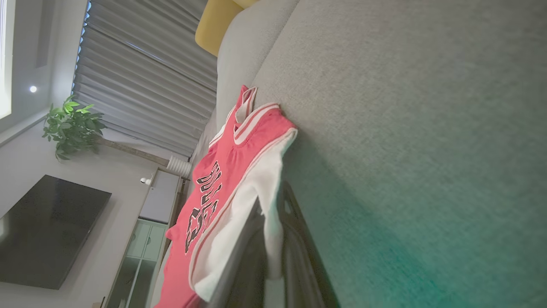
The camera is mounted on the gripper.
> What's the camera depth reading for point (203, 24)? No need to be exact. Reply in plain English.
In this image, the depth of point (203, 24) is roughly 8 ft.
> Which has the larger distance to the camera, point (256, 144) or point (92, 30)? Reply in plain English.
Looking at point (256, 144) and point (92, 30), the one further back is point (92, 30).
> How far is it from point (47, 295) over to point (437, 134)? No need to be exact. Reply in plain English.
The straight-line distance between point (47, 295) and point (437, 134) is 9 ft.
